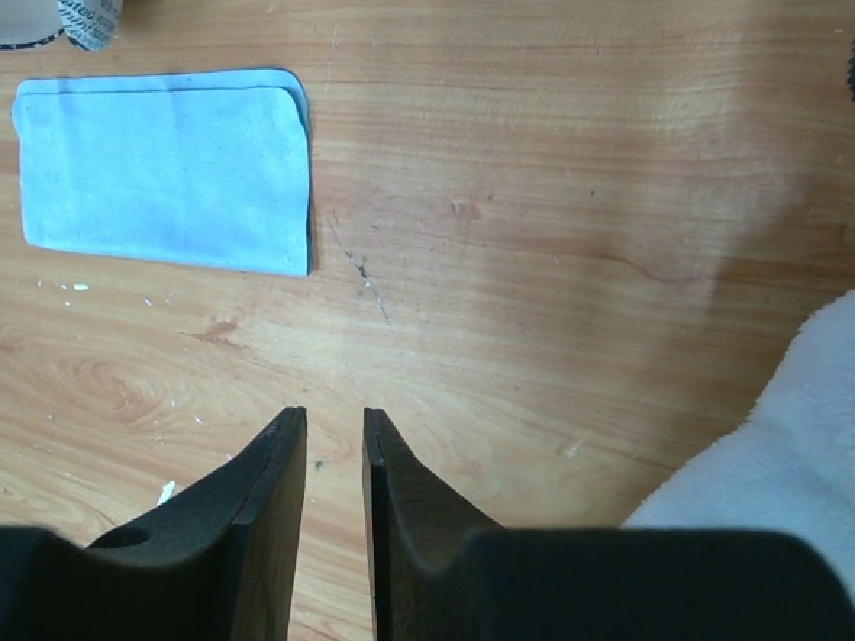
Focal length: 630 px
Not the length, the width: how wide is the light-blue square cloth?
2.7 in
